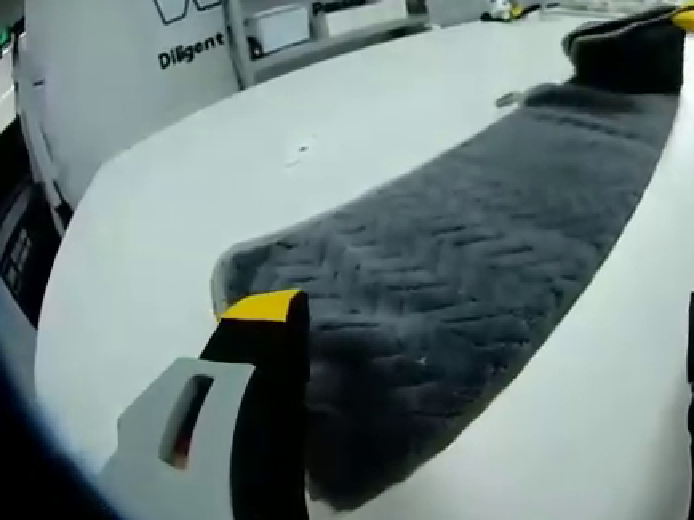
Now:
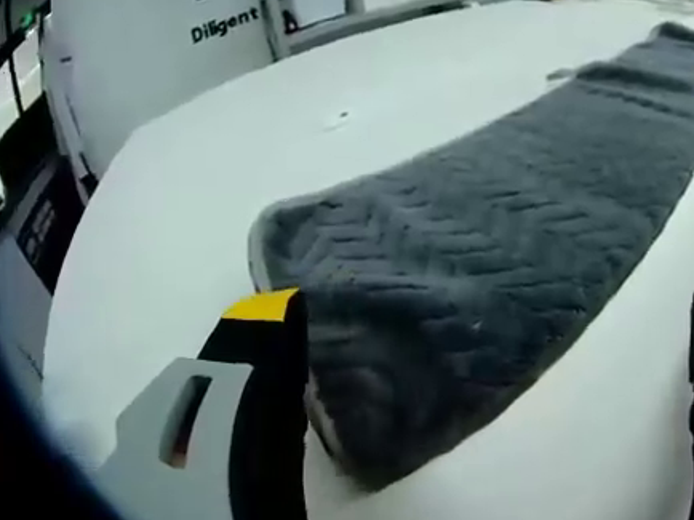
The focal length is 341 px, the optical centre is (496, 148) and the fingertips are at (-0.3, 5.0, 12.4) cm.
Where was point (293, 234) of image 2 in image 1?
[252, 276]
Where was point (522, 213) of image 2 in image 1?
[468, 247]
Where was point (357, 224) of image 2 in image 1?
[312, 264]
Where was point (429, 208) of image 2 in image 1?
[379, 246]
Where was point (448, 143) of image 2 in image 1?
[398, 178]
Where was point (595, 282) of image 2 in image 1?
[537, 314]
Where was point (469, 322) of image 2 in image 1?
[415, 358]
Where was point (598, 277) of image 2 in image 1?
[541, 309]
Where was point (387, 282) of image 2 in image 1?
[340, 321]
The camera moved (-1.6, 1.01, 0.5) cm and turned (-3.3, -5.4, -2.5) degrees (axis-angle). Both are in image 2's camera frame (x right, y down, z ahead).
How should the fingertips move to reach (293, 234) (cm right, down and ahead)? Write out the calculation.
In image 1: (252, 276)
Lens distortion: too large to triangulate
Depth ≈ 18.0 cm
Right of the camera ≈ -12.7 cm
Down from the camera ≈ 5.4 cm
From the fingertips = (right, down, depth) - fingertips = (-12.7, 5.4, 18.0) - (-0.3, 5.0, 12.4) = (-12.4, 0.4, 5.6) cm
Between the fingers? no
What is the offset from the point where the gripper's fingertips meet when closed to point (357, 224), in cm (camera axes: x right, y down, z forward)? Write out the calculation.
In image 1: (312, 264)
Lens distortion: too large to triangulate
Depth ≈ 19.6 cm
Right of the camera ≈ -8.7 cm
Down from the camera ≈ 4.8 cm
From the fingertips = (right, down, depth) - fingertips = (-8.7, 4.8, 19.6) - (-0.3, 5.0, 12.4) = (-8.4, -0.2, 7.2) cm
Between the fingers? no
